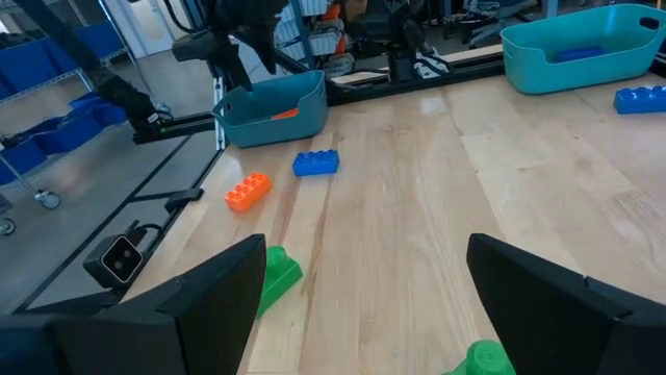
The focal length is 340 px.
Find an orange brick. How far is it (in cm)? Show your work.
Location: (248, 192)
Edge pixels: (229, 208), (267, 176)
Apparent size = √((267 − 229)² + (208 − 176)²) = 50 px
Physical size ≈ 6.6 cm
Depth = focal length × physical size ÷ apparent size = 340 × 6.6 ÷ 50 = 44.9 cm
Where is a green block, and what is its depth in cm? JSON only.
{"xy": [283, 269], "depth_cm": 31.8}
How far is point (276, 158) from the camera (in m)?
0.554
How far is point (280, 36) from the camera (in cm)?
256.3
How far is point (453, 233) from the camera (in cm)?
33.3
